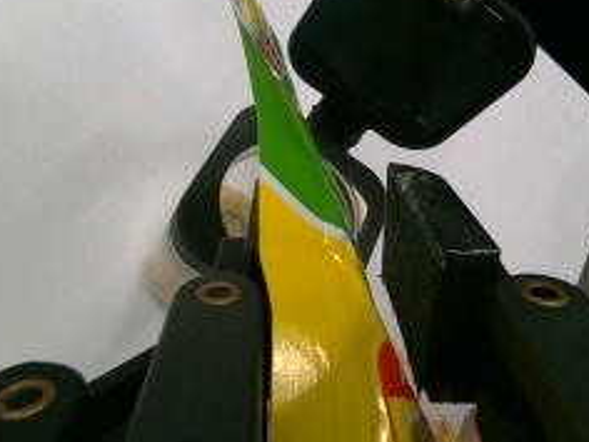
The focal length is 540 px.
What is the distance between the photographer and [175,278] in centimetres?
23.9

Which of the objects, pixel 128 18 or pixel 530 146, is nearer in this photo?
pixel 128 18

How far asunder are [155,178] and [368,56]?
0.429 ft

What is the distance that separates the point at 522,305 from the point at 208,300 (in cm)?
4.3

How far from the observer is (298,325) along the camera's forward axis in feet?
0.269

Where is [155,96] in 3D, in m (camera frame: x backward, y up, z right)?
(-0.291, 0.068, -0.075)

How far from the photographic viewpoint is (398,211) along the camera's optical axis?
102 millimetres

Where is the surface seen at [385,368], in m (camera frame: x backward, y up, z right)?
(-0.082, -0.022, 0.014)

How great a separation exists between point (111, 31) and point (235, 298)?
0.261 meters

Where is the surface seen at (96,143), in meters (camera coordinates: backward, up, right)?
(-0.269, 0.039, -0.099)

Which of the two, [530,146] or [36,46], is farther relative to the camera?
[530,146]

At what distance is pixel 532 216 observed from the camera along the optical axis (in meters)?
0.372

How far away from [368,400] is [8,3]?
0.287m

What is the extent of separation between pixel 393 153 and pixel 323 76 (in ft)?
0.460

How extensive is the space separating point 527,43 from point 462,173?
19.3 cm

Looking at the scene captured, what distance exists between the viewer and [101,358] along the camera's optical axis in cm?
24.0

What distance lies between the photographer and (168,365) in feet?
0.207

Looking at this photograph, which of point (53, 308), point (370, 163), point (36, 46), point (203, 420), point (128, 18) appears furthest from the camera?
point (370, 163)

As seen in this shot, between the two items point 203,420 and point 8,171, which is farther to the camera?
point 8,171

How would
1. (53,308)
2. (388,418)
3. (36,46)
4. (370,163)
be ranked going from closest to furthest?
1. (388,418)
2. (53,308)
3. (36,46)
4. (370,163)

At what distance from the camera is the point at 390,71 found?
200mm

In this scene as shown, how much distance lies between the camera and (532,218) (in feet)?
1.220

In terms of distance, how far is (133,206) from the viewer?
0.877 feet
